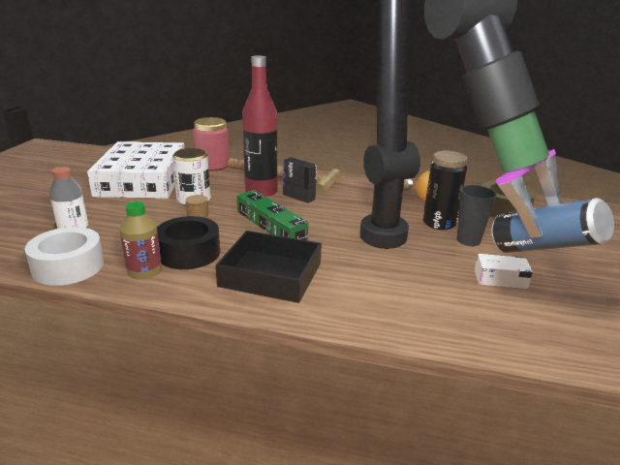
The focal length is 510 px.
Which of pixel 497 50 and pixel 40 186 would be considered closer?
pixel 497 50

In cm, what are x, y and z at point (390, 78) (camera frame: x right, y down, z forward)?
(13.6, -25.9, 85.1)

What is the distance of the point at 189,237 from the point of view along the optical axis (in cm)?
95.3

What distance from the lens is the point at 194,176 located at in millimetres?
1069

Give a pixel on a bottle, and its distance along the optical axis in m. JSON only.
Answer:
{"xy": [260, 134], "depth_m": 1.087}

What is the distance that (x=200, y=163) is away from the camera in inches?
41.86

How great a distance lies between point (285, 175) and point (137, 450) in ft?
2.732

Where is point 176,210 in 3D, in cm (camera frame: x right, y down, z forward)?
(-28.5, -4.7, 108.2)

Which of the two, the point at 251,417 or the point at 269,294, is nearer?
the point at 269,294

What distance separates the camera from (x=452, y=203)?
1003 millimetres

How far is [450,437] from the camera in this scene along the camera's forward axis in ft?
4.592

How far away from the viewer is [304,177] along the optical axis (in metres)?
1.110

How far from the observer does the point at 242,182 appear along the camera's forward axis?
1230 millimetres

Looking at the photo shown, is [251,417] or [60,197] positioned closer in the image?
[60,197]

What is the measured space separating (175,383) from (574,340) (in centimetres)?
118.1

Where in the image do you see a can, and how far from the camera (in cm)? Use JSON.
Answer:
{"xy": [556, 227], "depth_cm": 59.2}

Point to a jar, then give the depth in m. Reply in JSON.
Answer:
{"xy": [445, 190], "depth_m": 0.989}

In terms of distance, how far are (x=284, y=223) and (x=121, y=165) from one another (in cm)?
44.2

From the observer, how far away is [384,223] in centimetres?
95.3

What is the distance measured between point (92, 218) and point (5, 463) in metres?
0.745
